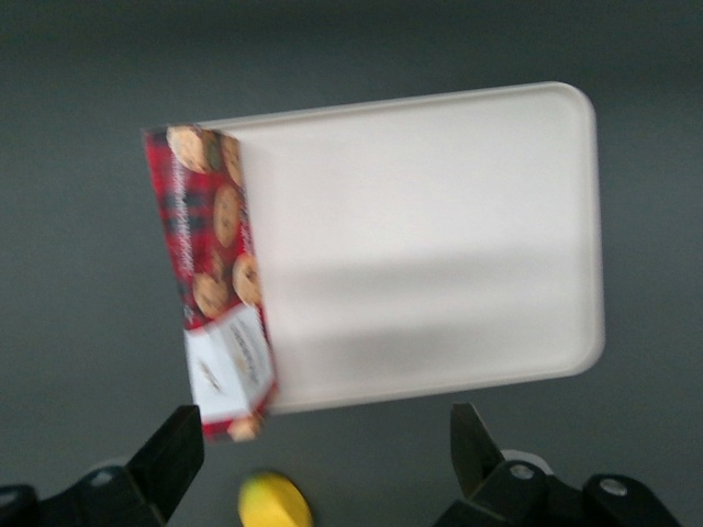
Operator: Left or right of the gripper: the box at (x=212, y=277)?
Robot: Left
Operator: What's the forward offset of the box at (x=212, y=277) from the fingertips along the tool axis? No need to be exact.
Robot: 6in
